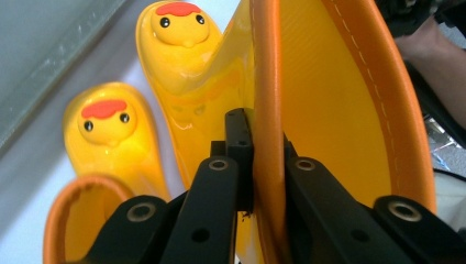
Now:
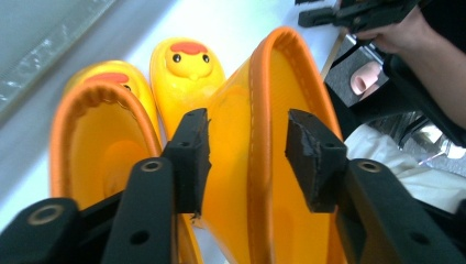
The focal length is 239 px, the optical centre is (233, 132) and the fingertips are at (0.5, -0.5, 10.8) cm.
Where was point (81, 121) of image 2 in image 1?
[74, 209]
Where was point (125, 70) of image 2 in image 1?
[124, 95]
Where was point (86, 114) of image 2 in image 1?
[78, 200]
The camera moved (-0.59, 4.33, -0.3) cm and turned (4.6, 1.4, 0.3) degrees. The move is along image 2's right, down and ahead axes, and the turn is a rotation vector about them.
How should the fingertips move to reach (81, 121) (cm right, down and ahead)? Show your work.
Same point in image 1: (74, 209)
Lens distortion: small
Without the rotation = (74, 209) rotated by (-4.6, -1.4, -0.3) degrees = (61, 233)
Shift in y = 233 - 121 = 112 px
Pixels from centre = 233 - 132 = 101 px
Depth = (focal length · move down - pixels from centre · move ahead) / shift = (239 · 4.33 - 101 · (-0.3)) / 112 = (1034.87 - (-30.3)) / 112 = 1065.17 / 112 = 9.5 cm
Right of the camera = (x - centre x) · depth / focal length = (81 - 233) · 9.5 / 239 = -6.0 cm
Down from the camera = (y - centre y) · depth / focal length = (121 - 132) · 9.5 / 239 = -0.4 cm
From the fingertips = (right, down, depth) - fingertips = (-6.0, -0.4, 9.5) - (0.5, -0.5, 10.8) = (-6.5, 0.1, -1.3) cm
If I closed now, would that point be between the fingertips? no
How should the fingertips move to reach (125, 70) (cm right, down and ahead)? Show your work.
Same point in image 1: (124, 95)
Lens distortion: small
Without the rotation = (124, 95) rotated by (-4.6, -1.4, -0.3) degrees = (118, 115)
Shift in y = 115 - 70 = 45 px
Pixels from centre = 115 - 132 = -17 px
Depth = (focal length · move down - pixels from centre · move ahead) / shift = (239 · 4.33 - (-17) · (-0.3)) / 45 = (1034.87 - 5.1) / 45 = 1029.77 / 45 = 22.9 cm
Right of the camera = (x - centre x) · depth / focal length = (125 - 233) · 22.9 / 239 = -10.3 cm
Down from the camera = (y - centre y) · depth / focal length = (70 - 132) · 22.9 / 239 = -5.9 cm
From the fingertips = (right, down, depth) - fingertips = (-10.3, -5.9, 22.9) - (0.5, -0.5, 10.8) = (-10.8, -5.4, 12.1) cm
If I closed now, would that point be between the fingertips? no
